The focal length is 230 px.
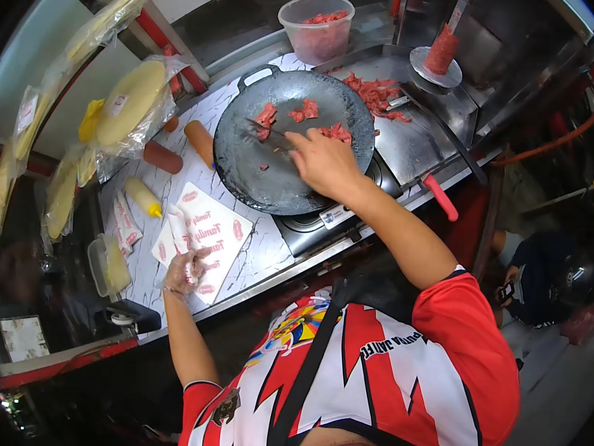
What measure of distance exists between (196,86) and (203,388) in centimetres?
83.4

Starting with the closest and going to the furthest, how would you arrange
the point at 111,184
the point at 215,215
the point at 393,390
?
1. the point at 393,390
2. the point at 215,215
3. the point at 111,184

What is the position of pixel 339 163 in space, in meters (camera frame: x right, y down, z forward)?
(0.062, -0.087, 0.333)

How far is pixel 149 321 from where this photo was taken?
53.7 cm

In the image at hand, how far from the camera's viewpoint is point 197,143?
606 mm

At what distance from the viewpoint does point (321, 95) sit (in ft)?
1.51

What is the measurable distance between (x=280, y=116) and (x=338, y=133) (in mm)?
133

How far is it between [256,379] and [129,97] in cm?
58.0

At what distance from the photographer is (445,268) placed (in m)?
0.32

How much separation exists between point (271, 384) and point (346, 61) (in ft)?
2.52

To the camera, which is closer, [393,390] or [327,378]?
[393,390]

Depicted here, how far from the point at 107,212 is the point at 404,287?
100.9 cm

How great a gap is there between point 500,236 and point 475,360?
1224mm

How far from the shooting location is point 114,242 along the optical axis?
649 millimetres

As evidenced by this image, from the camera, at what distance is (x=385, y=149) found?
20.10 inches

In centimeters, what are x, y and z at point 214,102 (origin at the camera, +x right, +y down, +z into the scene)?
(-27.3, -39.4, 65.8)

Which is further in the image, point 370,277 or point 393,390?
point 370,277

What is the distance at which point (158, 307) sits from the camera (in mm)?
602

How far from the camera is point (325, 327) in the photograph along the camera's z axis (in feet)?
1.12

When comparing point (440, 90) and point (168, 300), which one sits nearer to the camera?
point (440, 90)

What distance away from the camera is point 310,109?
0.46 metres

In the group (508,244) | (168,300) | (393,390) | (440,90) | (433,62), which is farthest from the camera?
(508,244)

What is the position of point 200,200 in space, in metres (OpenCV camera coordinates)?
(-0.269, -0.063, 0.607)
